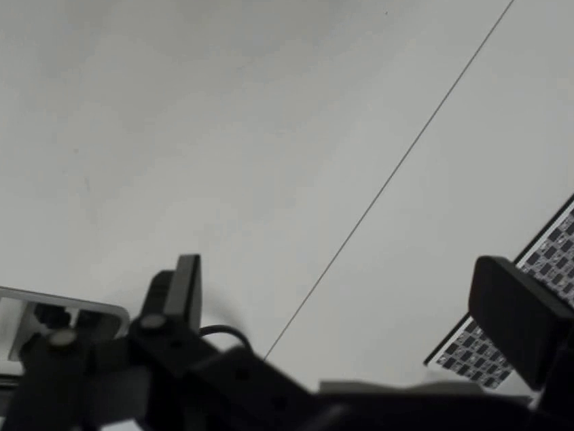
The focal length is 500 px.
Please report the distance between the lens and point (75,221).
0.332 metres.
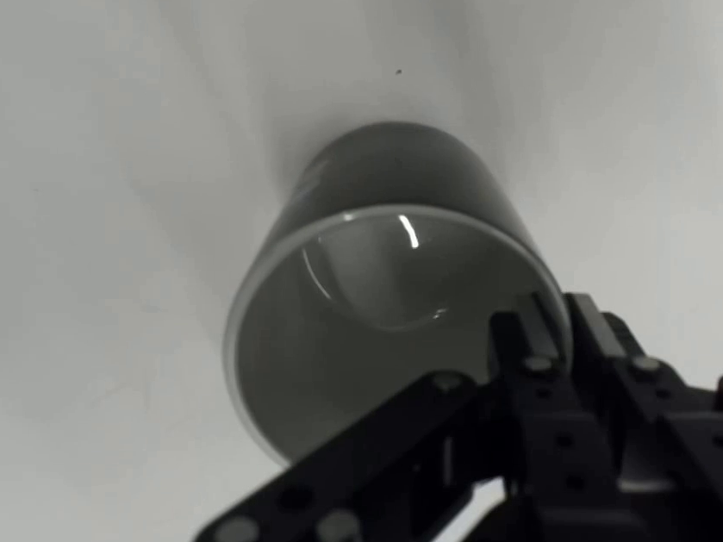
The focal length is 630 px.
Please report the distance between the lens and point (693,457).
0.089 metres.
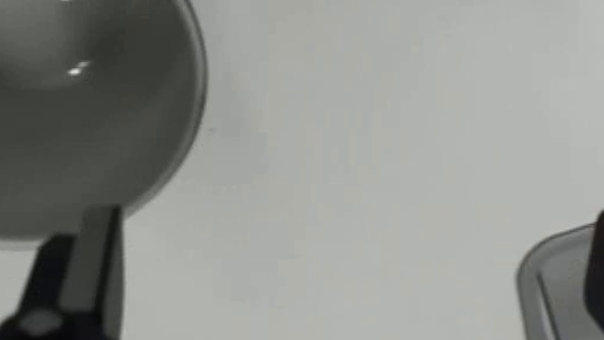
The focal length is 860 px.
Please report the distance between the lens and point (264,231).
0.323 metres.
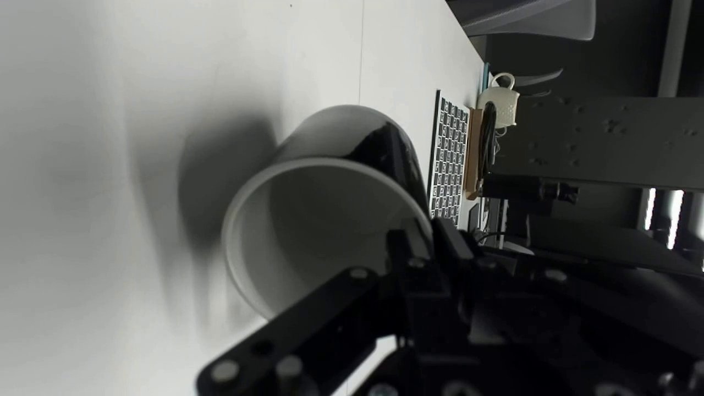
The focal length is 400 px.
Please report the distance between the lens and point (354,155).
0.150 metres.
